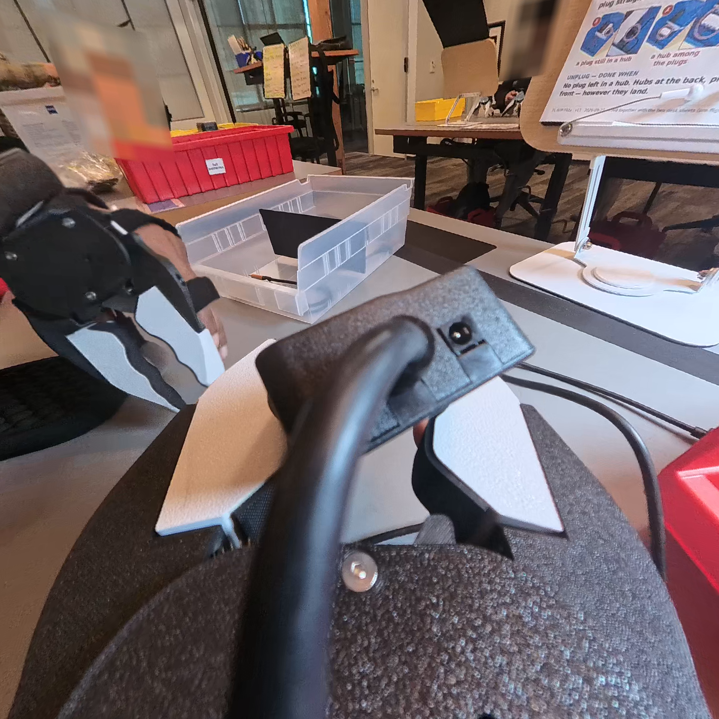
(1) Depth estimate for the white stand at pixel 622,280, please.
Solution: 36.7 cm
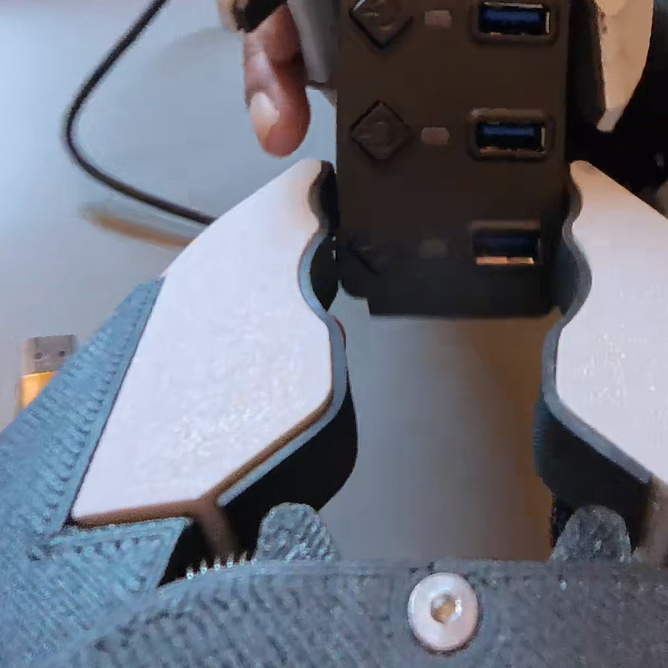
(2) Depth estimate for point 401,297, please.
Solution: 11.7 cm
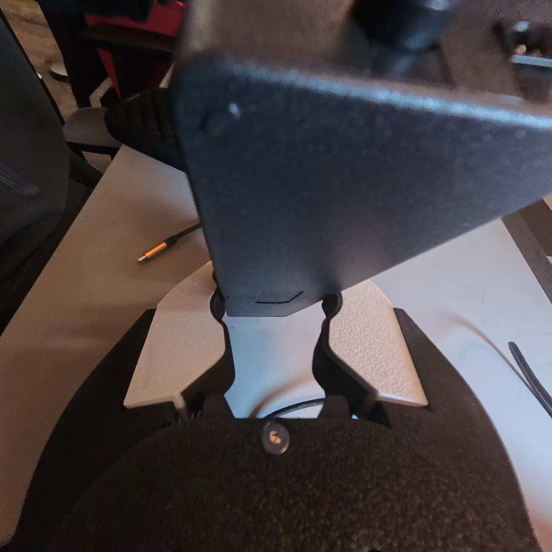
(3) Depth estimate for the white table at pixel 89,268, please.
Solution: 20.1 cm
